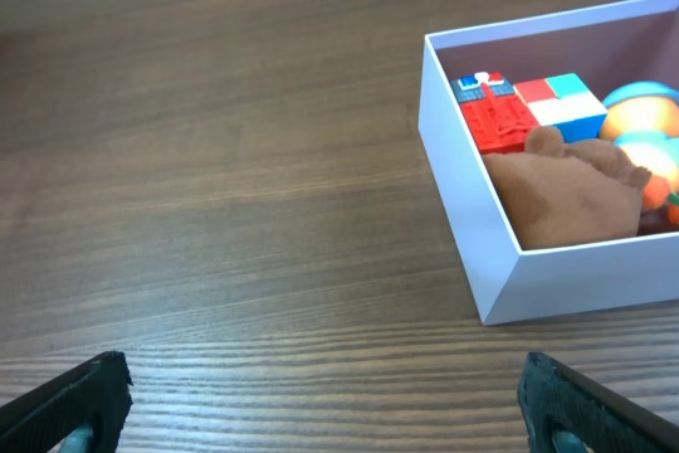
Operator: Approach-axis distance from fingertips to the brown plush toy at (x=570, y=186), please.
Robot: Approximately 5.6 inches.
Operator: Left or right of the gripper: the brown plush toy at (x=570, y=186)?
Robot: For the brown plush toy at (x=570, y=186), it's right.
